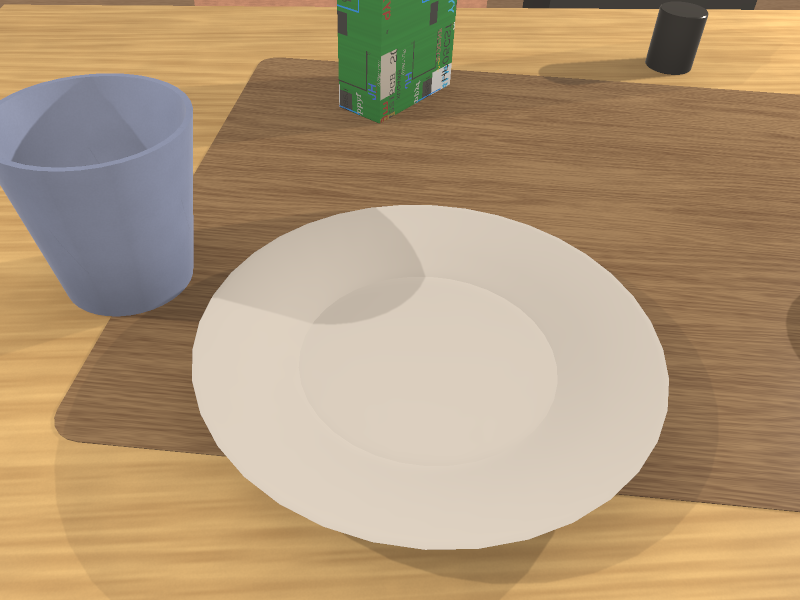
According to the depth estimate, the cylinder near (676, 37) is 56.5 cm from the camera.
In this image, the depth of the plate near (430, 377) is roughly 31.8 cm.
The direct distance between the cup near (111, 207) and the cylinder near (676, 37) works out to 46.5 cm.
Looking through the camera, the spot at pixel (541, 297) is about 35.5 cm away.
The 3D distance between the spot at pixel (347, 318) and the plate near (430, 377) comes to 5.4 cm.
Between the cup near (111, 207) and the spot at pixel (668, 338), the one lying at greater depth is the spot at pixel (668, 338).
